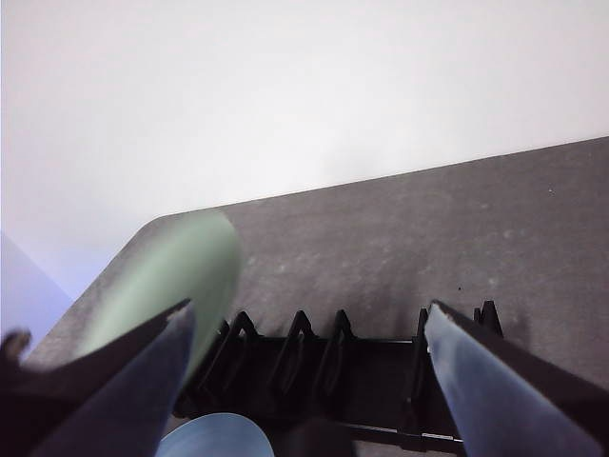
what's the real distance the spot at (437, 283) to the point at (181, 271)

Best guess: 12.9 in.

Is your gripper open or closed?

My gripper is open, with its fingers spread apart.

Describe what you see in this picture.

A black slotted rack sits on a dark grey surface in front of a white background, with a blurry pale green object on the left, a light blue rounded object at the bottom, and my gripper's fingers in the foreground.

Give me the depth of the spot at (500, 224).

The depth is 23.5 in.

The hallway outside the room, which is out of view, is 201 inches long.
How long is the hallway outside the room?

The hallway is 201 inches long.

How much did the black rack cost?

I can't tell what the rack cost from the photo.

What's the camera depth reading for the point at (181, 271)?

Somewhere near 16.1 in.

